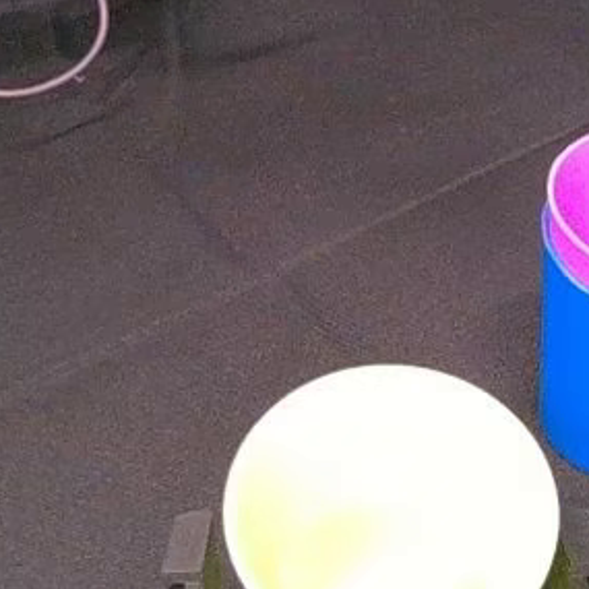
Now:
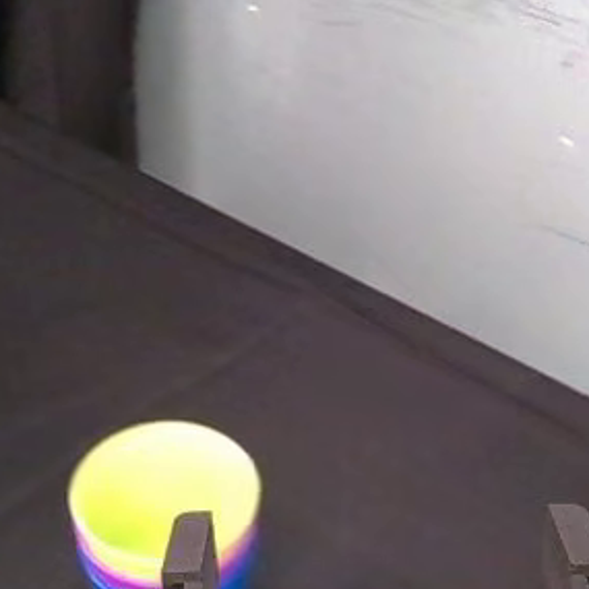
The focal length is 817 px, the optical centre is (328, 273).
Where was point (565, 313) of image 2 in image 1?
out of view
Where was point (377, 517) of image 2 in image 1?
out of view
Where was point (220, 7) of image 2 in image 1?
out of view
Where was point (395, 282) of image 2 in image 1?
out of view
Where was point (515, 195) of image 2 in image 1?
out of view
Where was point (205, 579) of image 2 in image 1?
on the gripper
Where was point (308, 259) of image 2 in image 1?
out of view
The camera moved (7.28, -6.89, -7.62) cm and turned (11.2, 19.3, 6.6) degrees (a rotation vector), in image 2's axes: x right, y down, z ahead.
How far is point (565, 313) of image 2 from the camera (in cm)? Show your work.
In image 1: out of view, so can't triangulate
Depth by eye ≈ 79.7 cm
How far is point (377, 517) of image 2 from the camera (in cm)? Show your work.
In image 1: out of view, so can't triangulate
Depth by eye ≈ 41.3 cm
